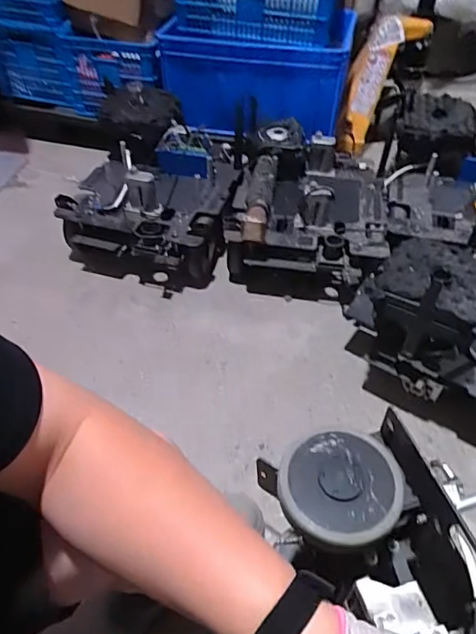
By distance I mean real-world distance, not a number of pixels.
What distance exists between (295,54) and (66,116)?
2.584ft

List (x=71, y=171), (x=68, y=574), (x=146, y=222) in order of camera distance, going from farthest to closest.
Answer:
1. (x=71, y=171)
2. (x=146, y=222)
3. (x=68, y=574)

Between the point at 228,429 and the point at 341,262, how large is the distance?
1.732 feet

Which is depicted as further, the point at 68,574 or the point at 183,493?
the point at 68,574

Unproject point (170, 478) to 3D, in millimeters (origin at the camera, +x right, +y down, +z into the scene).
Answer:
(-49, 118, 348)

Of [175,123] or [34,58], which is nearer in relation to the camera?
[175,123]

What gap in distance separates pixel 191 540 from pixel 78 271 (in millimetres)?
1132

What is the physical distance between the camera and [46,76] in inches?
60.57

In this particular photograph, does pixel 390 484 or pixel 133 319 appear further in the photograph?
pixel 133 319

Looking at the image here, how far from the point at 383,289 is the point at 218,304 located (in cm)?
50.6

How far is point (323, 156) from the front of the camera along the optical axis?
1.435 metres

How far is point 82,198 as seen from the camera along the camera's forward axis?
1325 mm

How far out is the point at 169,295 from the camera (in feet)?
4.284

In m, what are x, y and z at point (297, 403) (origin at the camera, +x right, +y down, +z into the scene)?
(0.133, 0.195, 1.073)

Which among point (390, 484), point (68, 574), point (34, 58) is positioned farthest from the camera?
point (34, 58)

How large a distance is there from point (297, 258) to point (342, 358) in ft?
0.910

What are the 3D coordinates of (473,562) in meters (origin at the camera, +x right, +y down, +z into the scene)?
(0.251, 0.262, 0.512)

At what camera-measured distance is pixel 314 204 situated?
1.221 metres

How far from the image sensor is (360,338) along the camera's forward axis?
1.238m

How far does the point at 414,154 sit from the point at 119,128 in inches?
35.34

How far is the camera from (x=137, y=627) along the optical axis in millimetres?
793

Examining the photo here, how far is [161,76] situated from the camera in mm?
1436

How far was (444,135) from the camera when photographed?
139.6 centimetres
